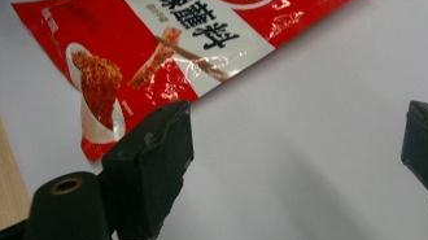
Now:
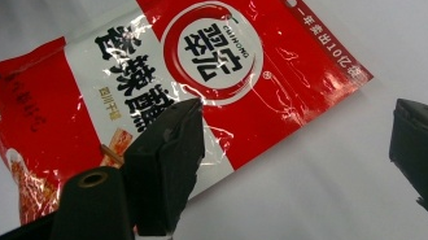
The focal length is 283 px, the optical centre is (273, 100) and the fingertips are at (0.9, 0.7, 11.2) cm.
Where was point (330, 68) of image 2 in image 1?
out of view
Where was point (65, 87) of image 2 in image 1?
[116, 4]
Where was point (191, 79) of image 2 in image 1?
out of view
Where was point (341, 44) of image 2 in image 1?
out of view
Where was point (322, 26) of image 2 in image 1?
out of view
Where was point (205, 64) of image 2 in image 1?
out of view
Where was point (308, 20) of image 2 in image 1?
out of view
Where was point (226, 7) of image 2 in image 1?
out of view
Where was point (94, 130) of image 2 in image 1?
[146, 27]
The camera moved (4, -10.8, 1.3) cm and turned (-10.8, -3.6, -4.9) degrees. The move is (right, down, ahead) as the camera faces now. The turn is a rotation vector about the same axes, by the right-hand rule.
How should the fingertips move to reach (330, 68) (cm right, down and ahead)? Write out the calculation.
Match in image 1: out of view, so can't triangulate
Estimated depth ~ 18.1 cm
Right of the camera = (x - centre x) * depth / focal length = (330 - 273) * 18.1 / 283 = 3.6 cm
Down from the camera = (y - centre y) * depth / focal length = (68 - 100) * 18.1 / 283 = -2.0 cm
Offset = (right, down, depth) - fingertips = (3.6, -2.0, 18.1) - (0.9, 0.7, 11.2) = (2.7, -2.7, 6.9) cm
If I closed now, would that point be between the fingertips? no
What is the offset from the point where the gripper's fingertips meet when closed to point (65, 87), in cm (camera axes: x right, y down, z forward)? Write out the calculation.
Match in image 1: (116, 4)
Lens distortion: small
Without the rotation = (116, 4) rotated by (10.8, 3.6, 4.9) degrees = (137, -70)
Parallax in y = -70 - 87 = -157 px
Pixels from centre = -70 - 100 = -170 px
Depth = (focal length * move down - pixels from centre * move ahead) / parallax = (283 * (-10.8) - (-170) * 1.3) / (-157) = (-3056.4 - (-221)) / (-157) = -2835.4 / (-157) = 18.1 cm
Right of the camera = (x - centre x) * depth / focal length = (65 - 273) * 18.1 / 283 = -13.3 cm
Down from the camera = (y - centre y) * depth / focal length = (87 - 100) * 18.1 / 283 = -0.8 cm
Offset = (right, down, depth) - fingertips = (-13.3, -0.8, 18.1) - (0.9, 0.7, 11.2) = (-14.2, -1.5, 6.9) cm
If I closed now, would that point be between the fingertips? no
